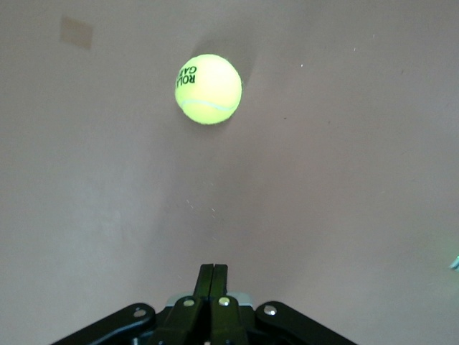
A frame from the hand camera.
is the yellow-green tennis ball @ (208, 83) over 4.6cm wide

yes

